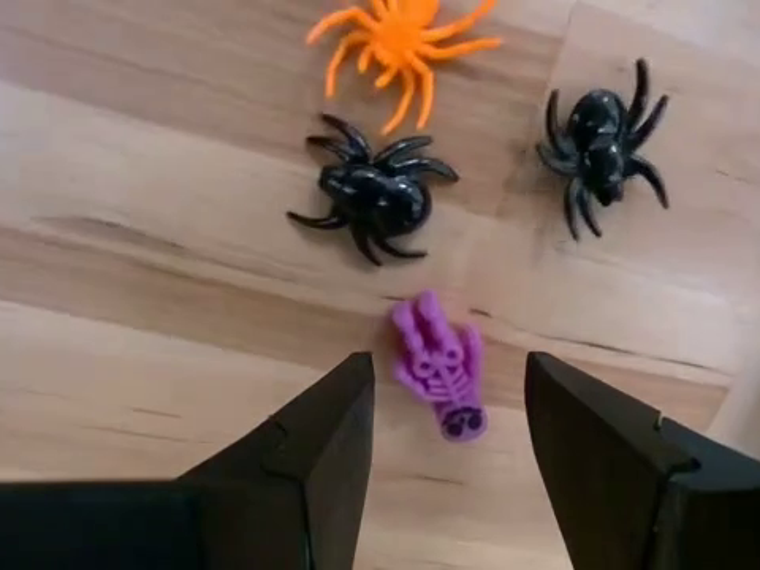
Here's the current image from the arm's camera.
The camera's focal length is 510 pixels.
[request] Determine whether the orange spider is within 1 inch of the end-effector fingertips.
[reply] no
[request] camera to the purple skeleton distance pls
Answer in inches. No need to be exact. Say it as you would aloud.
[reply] four inches
